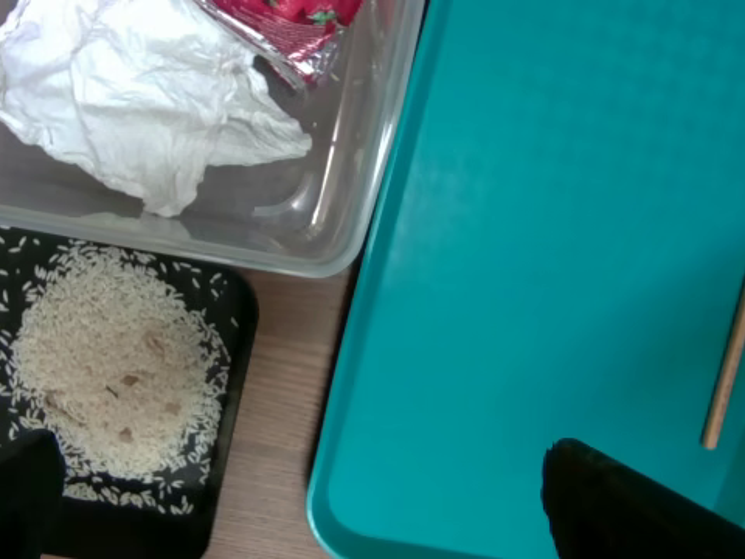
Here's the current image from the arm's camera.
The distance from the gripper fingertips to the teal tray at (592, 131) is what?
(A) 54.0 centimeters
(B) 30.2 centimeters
(B)
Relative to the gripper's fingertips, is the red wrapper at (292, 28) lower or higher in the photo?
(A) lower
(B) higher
(B)
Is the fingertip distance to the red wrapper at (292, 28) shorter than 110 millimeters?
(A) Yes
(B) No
(B)
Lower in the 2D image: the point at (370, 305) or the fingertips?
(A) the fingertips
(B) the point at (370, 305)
(A)
